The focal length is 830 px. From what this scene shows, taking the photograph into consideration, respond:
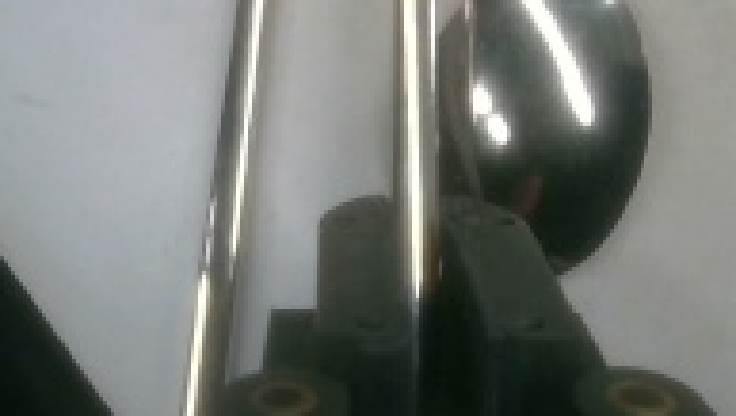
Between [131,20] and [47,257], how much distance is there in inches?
1.67

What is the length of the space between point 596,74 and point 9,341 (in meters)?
0.105

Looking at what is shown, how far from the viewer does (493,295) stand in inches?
3.13

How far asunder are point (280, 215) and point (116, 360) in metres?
0.035

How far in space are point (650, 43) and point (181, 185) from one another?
8.2 cm

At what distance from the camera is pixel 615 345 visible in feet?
0.440

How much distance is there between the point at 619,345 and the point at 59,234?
0.093 metres

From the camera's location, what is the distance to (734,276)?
0.446ft

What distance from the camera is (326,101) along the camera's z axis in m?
0.139

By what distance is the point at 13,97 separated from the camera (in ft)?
0.456

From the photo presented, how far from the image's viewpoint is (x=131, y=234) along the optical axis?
13.6cm

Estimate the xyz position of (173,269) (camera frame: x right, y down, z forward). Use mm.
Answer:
(-32, 10, 135)

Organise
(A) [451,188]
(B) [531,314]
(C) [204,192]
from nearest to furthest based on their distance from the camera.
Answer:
(B) [531,314] < (A) [451,188] < (C) [204,192]

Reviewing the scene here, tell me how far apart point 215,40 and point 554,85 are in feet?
0.187

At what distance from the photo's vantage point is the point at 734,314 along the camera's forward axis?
0.442 ft

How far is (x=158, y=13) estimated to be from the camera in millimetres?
141

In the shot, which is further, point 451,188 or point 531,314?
point 451,188

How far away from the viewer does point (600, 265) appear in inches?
5.35

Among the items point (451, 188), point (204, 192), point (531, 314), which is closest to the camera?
point (531, 314)

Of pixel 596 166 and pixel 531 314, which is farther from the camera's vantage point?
pixel 596 166

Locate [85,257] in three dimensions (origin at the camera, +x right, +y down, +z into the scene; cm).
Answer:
(-4.7, 0.8, 13.5)

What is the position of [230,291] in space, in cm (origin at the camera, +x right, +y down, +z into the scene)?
(-2.2, 1.4, 13.4)

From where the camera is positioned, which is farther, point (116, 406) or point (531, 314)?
point (116, 406)
